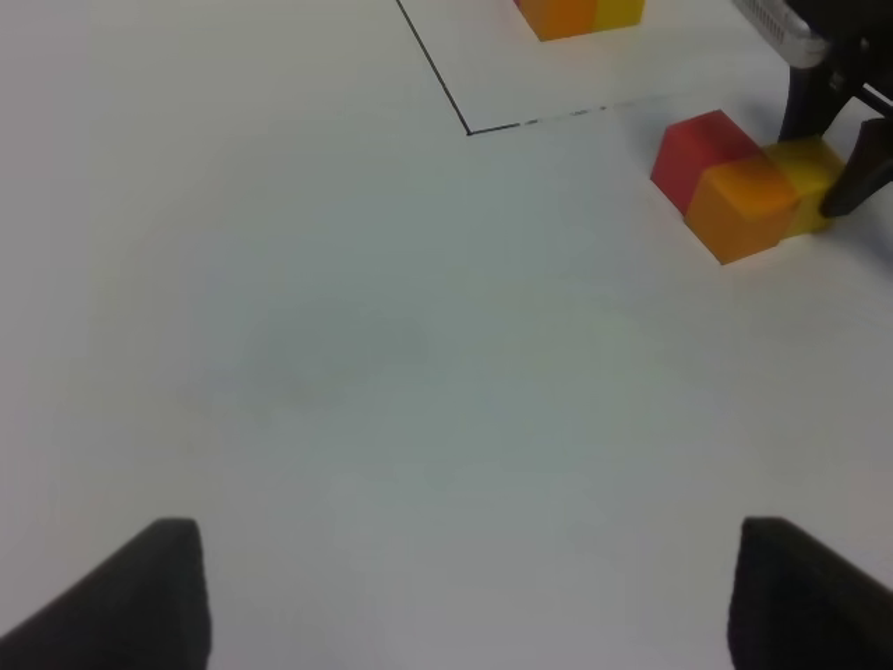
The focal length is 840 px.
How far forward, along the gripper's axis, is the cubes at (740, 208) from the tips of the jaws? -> about 33.4 cm
